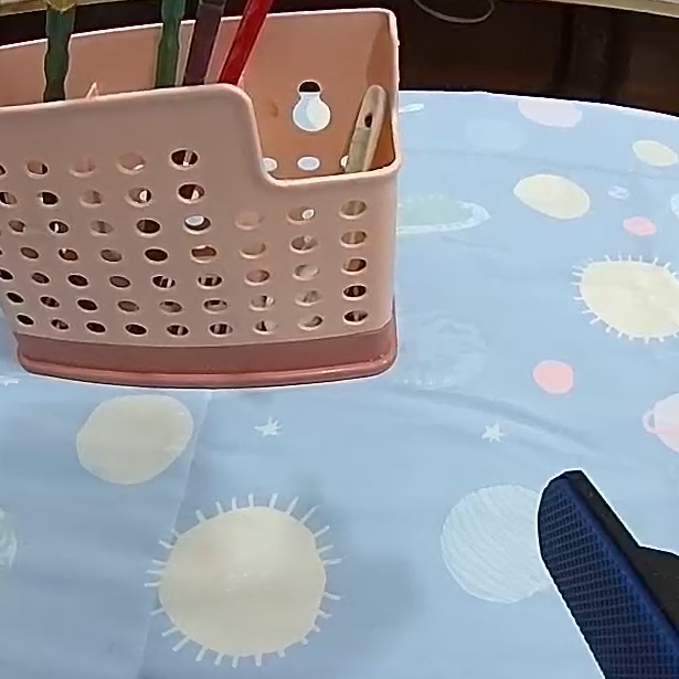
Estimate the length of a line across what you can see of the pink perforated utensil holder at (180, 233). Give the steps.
Actual size ≈ 16.0 cm
Opposite edges: (149, 26), (175, 386)
Size in the image = sqrt((175 - 149)^2 + (386 - 26)^2) = 361 px
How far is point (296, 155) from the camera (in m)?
0.30
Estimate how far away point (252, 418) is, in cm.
29.5
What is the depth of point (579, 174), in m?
0.40
